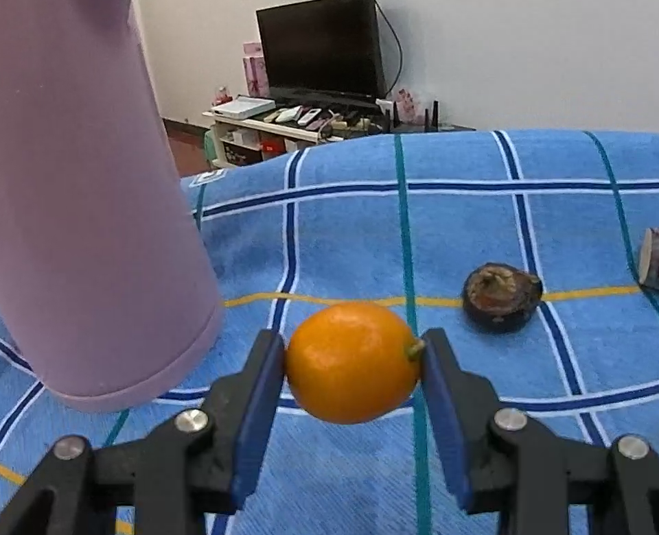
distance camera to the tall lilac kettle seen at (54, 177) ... 5.7 in
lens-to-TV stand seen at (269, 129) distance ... 71.4 in
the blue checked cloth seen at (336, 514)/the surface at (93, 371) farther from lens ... the surface at (93, 371)
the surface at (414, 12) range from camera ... 54.7 in
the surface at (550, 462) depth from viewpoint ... 2.4 in
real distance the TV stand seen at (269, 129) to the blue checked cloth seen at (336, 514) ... 72.3 in
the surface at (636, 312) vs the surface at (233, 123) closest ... the surface at (636, 312)
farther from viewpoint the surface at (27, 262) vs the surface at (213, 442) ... the surface at (27, 262)
